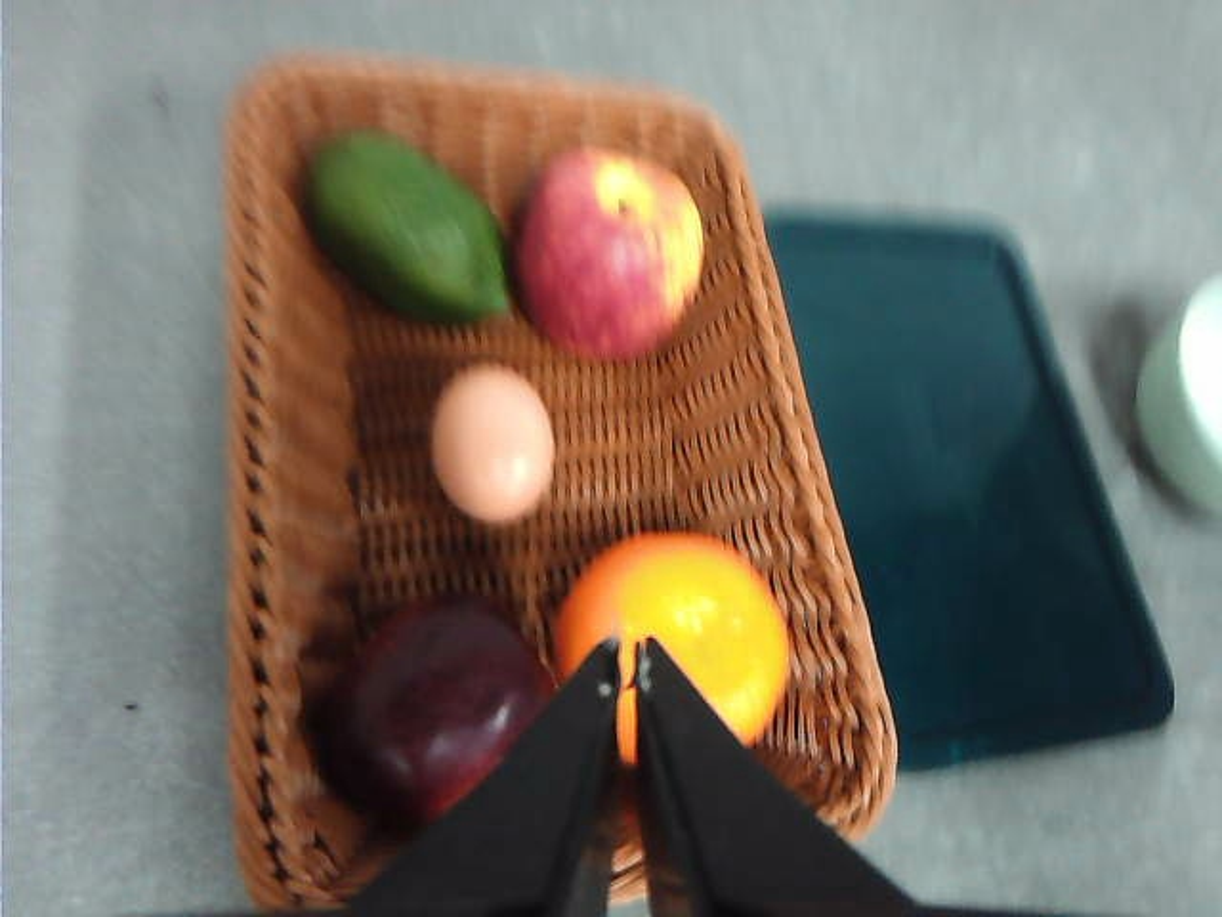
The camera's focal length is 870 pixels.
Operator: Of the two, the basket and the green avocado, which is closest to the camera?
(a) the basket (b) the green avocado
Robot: a
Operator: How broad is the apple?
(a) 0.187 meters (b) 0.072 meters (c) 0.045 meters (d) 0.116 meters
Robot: b
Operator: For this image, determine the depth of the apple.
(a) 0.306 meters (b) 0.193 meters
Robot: a
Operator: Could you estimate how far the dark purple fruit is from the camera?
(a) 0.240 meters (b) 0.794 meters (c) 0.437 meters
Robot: a
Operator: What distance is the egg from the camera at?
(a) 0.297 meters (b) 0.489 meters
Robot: a
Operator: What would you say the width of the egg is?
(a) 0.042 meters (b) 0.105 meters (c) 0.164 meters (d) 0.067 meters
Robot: a
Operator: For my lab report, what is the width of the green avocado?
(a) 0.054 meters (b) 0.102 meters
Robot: a
